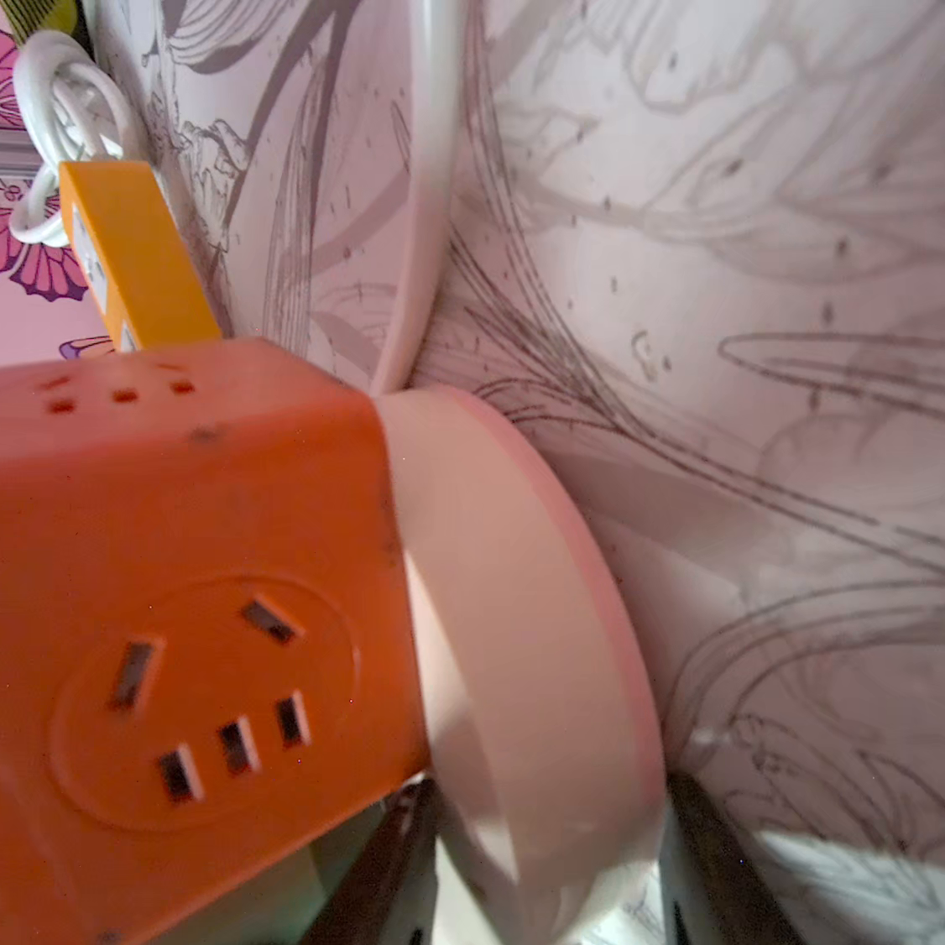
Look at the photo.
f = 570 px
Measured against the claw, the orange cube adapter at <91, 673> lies left.
